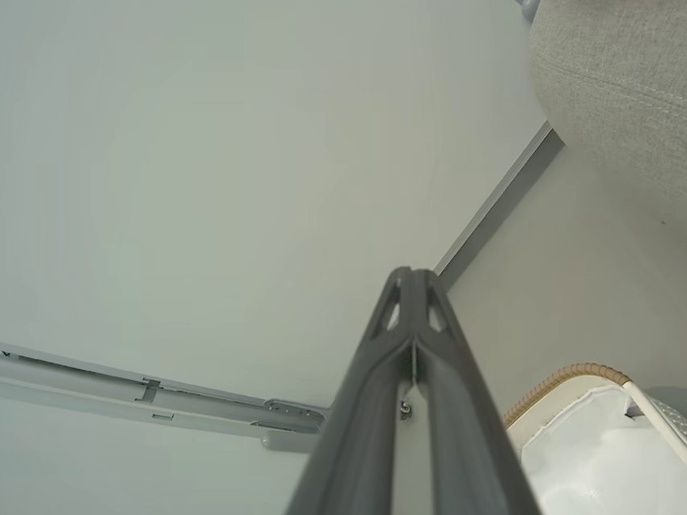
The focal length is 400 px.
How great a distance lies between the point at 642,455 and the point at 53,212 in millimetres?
909

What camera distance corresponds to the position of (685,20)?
0.616ft

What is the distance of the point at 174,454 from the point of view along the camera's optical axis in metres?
0.807

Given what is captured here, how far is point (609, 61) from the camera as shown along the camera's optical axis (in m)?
0.247

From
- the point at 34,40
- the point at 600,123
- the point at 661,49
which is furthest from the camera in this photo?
the point at 34,40

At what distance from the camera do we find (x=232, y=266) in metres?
0.788

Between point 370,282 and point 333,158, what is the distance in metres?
0.266

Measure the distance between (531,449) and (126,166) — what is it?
2.364 feet

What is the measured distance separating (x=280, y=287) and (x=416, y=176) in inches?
13.67

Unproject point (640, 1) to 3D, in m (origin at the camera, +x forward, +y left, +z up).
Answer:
(0.222, -0.183, 0.161)

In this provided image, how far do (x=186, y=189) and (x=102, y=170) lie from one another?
0.124 m

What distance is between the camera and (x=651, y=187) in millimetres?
243

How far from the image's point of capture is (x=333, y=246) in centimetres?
77.1

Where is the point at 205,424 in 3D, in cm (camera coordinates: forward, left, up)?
(90.6, 30.5, -37.3)

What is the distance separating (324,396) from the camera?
0.996m

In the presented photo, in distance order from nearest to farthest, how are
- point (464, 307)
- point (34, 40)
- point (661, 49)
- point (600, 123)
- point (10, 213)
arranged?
point (661, 49) → point (600, 123) → point (34, 40) → point (10, 213) → point (464, 307)

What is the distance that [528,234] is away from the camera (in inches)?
29.49

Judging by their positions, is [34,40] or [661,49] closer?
[661,49]

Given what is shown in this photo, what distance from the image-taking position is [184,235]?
0.750 m

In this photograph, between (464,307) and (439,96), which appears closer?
(439,96)

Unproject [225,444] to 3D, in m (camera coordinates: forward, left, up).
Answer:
(0.871, 0.255, -0.406)

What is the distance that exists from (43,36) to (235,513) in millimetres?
836

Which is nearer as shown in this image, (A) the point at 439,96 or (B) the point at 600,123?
(B) the point at 600,123
